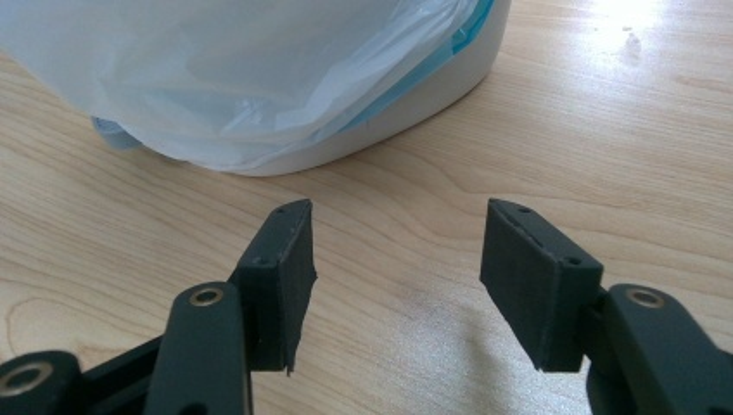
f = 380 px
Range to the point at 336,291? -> Roughly 140 mm.
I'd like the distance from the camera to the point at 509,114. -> Roughly 184 mm.
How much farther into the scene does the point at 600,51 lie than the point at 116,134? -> Roughly 42 mm.
